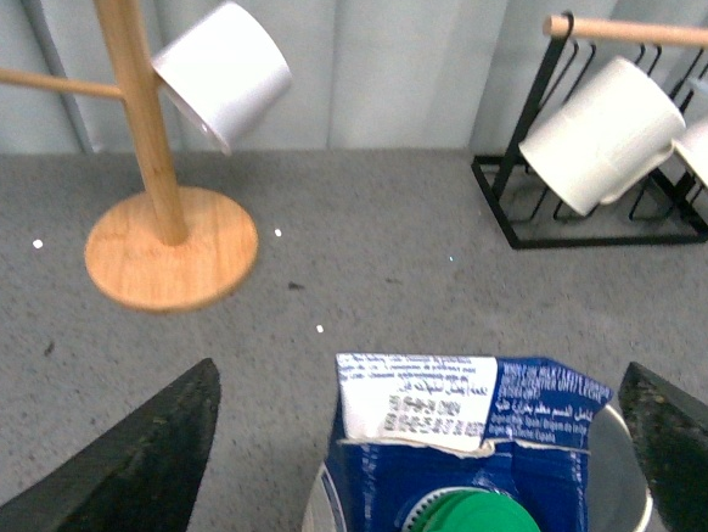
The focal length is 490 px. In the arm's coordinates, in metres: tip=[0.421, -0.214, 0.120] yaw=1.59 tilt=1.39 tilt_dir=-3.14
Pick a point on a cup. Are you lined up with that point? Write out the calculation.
Cup: at (611, 134)
Where the gripper would land if lowered straight down: (412, 404)
Gap right in the picture ≈ 0.178 m
Gap up in the picture ≈ 0.291 m
Picture right, in the arm's axes = (cos(yaw), sin(yaw)) = (cos(1.59), sin(1.59)) = (-0.019, 1.000)
Picture up, in the arm's axes = (-sin(yaw), cos(yaw)) = (-1.000, -0.019)
Move = gap right × picture right + gap up × picture up = 0.178 × (-0.019, 1.000) + 0.291 × (-1.000, -0.019) = (-0.294, 0.172) m
Goal = tip + move = (0.421, -0.214) + (-0.294, 0.172) = (0.127, -0.042) m
Distance to move = √((-0.294)² + 0.172²) = 0.341 m
Lined up (within 0.02 m)? 0.341 ≥ 0.02, so no
